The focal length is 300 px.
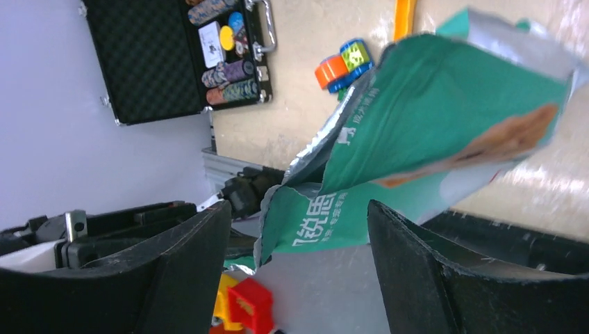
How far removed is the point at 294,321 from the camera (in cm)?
83.5

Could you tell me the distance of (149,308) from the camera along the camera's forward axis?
0.072 m

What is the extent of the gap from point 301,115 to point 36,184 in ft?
1.890

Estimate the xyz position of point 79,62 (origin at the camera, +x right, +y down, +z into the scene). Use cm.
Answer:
(-47.6, -23.5, 64.3)

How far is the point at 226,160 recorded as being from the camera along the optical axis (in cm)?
83.9

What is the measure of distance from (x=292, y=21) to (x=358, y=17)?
14.4 cm

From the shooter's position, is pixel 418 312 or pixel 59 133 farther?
pixel 59 133

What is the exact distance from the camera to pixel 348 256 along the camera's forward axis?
25.02 inches

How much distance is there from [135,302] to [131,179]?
805mm

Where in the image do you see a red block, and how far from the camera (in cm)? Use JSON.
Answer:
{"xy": [244, 300], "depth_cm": 83.2}

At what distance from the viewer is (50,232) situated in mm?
252

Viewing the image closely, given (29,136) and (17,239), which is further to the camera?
(29,136)

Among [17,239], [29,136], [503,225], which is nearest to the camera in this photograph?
[17,239]

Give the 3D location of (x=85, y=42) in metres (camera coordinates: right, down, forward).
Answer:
(-0.464, -0.279, 0.645)

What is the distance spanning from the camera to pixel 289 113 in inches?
25.31

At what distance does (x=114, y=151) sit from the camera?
2.382ft

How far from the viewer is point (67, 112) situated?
0.644 m

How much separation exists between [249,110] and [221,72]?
4.19 inches
